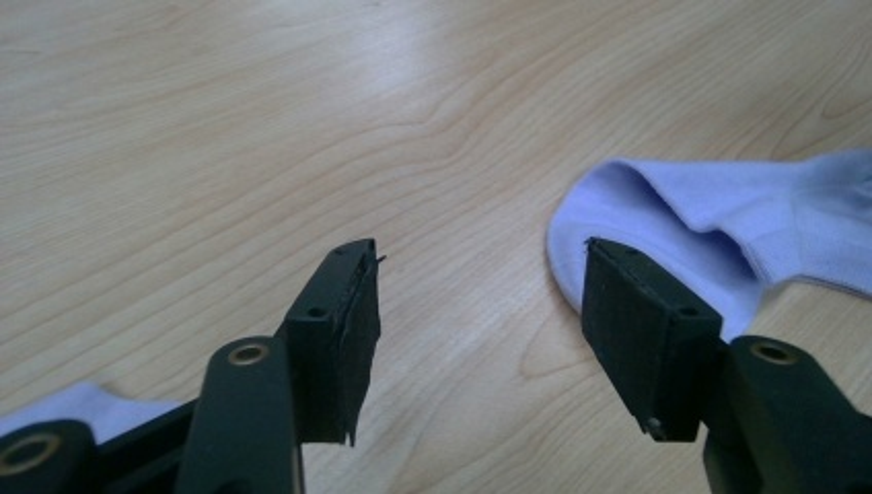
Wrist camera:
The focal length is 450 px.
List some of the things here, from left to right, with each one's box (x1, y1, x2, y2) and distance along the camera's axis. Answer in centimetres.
- lavender cloth: [0, 383, 179, 443], 13.9 cm
- lavender cloth: [547, 150, 872, 342], 16.9 cm

